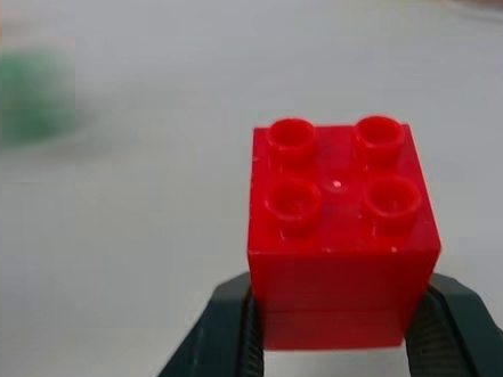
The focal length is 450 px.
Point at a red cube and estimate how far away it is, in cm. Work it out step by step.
Pixel: (346, 245)
Opposite edges: (248, 235), (437, 230)
Size in pixels = √((437 − 248)² + (235 − 230)²) = 189 px
True size ≈ 3.1 cm
Depth = focal length × true size ÷ size in pixels = 450 × 3.1 ÷ 189 = 7.4 cm
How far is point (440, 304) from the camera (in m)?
0.08
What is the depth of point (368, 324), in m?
0.09
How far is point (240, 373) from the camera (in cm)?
6.5
